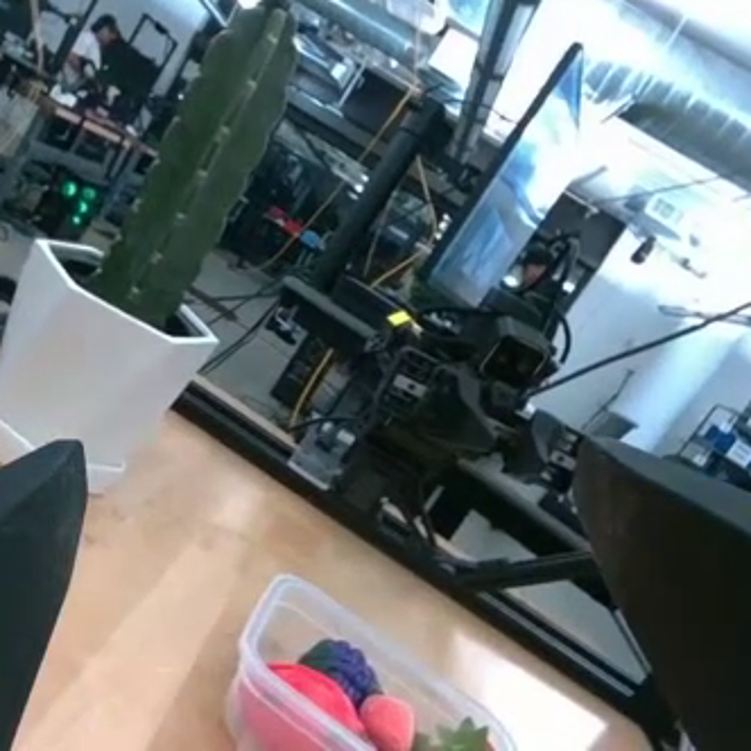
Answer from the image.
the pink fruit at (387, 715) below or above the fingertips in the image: Below.
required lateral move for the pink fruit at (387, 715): Right.
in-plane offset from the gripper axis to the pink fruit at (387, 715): Right 5.3 centimetres, down 26.4 centimetres.
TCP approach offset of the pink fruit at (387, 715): 20.6 centimetres.
